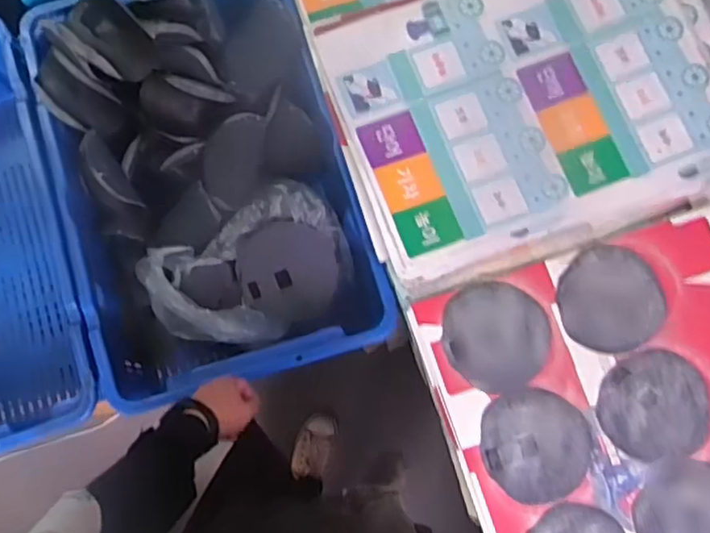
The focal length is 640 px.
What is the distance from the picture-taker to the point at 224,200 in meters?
1.000

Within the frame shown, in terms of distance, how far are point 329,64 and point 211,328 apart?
0.444 meters

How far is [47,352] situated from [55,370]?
0.036m

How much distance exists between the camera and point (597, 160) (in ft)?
3.221

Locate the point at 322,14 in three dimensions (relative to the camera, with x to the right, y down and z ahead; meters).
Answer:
(-0.053, -0.400, 1.049)

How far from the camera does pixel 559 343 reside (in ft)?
3.035

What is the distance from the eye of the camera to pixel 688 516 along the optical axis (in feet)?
2.910

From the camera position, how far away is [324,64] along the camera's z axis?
100.8 centimetres

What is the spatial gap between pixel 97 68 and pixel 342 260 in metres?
0.462

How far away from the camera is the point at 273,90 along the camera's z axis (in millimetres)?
1087

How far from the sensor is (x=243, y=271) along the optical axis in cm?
100.6

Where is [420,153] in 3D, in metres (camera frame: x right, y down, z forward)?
(0.097, -0.168, 0.979)

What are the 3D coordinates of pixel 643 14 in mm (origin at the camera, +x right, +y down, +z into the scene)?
(456, -398, 1059)

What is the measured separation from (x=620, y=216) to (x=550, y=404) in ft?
1.003

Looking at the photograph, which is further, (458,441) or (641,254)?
(641,254)

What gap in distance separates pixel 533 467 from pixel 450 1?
28.54 inches

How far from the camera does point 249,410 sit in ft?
2.596

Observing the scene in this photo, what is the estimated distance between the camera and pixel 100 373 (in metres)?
0.907

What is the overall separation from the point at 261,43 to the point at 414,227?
401 millimetres

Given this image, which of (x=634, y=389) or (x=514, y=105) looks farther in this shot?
(x=514, y=105)

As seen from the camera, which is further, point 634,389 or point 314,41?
point 314,41
